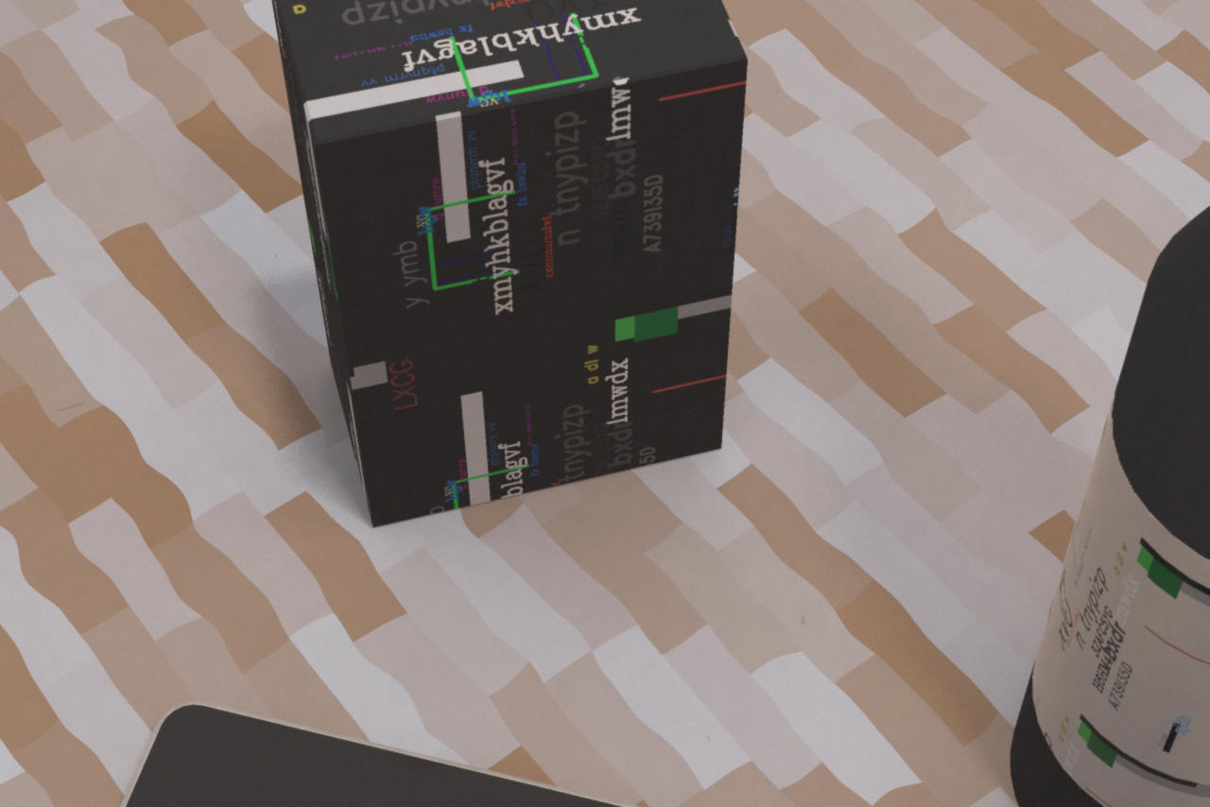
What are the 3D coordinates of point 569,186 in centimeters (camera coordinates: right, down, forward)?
(-0.9, -5.3, 54.3)

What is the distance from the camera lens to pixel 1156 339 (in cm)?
43.4

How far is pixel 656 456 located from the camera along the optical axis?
25.34 inches

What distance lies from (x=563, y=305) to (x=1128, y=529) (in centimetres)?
17.2

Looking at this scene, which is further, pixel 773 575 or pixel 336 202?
pixel 773 575

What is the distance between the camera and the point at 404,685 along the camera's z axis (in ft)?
1.978

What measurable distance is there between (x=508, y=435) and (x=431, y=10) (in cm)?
13.2

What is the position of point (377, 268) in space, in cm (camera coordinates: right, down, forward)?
(-5.6, -3.3, 54.7)

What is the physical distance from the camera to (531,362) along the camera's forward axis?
1.945 feet

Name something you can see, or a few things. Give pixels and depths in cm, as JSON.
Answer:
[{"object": "box", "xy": [518, 233], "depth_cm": 55.1}]

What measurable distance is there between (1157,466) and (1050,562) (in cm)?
18.4

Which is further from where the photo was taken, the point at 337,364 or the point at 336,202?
the point at 337,364

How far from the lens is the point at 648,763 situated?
0.589 metres

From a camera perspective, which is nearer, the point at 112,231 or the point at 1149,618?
the point at 1149,618

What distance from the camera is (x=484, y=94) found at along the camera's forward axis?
0.517 meters

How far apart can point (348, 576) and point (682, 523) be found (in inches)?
3.76

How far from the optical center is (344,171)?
0.517 metres

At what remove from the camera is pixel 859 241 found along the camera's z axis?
698 millimetres
